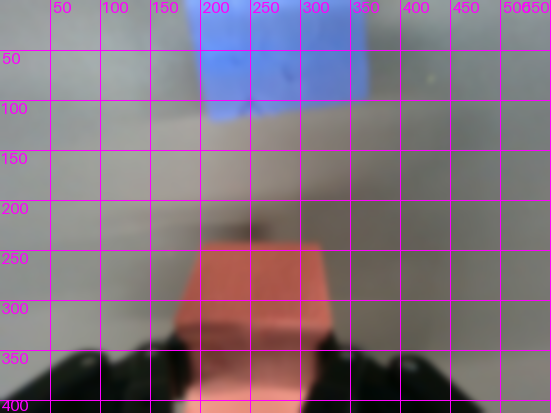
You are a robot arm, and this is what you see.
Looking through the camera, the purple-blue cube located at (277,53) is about 0.117 meters away.
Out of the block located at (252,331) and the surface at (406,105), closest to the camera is the block located at (252,331).
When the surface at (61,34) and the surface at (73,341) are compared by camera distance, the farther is the surface at (73,341).
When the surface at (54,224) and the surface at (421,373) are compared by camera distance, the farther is the surface at (54,224).
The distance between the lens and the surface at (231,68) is 0.118 meters.
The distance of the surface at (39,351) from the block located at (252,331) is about 0.214 meters.
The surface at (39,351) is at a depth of 0.242 meters.
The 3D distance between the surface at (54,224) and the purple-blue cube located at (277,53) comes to 0.172 meters.
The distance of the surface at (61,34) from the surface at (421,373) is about 0.211 meters.
